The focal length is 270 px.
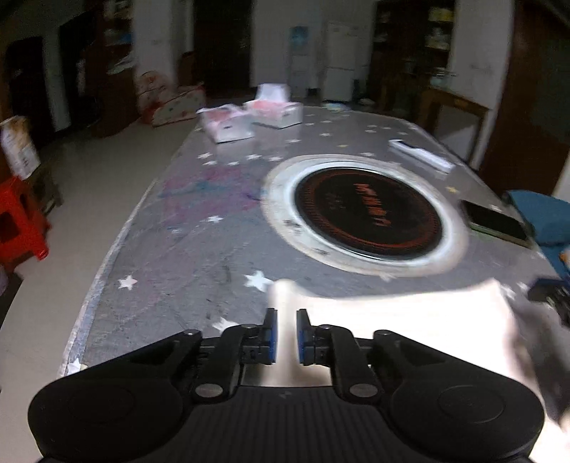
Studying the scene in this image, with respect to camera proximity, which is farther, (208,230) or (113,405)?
(208,230)

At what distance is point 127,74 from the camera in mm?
2574

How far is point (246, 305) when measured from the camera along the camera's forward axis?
0.236m

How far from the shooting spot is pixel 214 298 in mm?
239

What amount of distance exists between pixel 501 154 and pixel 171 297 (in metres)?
2.598

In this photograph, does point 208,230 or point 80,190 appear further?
point 80,190

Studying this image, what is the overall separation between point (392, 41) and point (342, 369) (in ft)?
15.067

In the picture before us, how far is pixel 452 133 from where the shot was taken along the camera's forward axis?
2.181m

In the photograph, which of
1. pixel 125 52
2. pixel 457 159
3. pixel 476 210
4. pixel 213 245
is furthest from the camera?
pixel 125 52

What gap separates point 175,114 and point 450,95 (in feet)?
9.721

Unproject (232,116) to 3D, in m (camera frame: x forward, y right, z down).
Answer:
(0.496, -0.114, -0.282)

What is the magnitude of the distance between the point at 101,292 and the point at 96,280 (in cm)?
2.3

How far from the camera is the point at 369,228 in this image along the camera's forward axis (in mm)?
334

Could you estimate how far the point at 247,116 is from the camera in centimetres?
51.8

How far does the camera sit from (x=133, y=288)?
239 millimetres

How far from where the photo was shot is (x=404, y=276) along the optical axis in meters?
0.271

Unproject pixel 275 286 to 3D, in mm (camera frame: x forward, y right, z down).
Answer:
(253, -10, 35)

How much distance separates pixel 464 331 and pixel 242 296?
226 mm

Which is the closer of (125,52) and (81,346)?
(81,346)

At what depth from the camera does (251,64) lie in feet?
12.004

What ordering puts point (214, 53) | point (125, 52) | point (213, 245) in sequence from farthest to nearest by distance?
point (214, 53) > point (125, 52) > point (213, 245)

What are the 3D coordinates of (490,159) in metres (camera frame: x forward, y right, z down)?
(1.739, 1.819, -0.812)

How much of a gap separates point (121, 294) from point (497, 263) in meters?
0.482
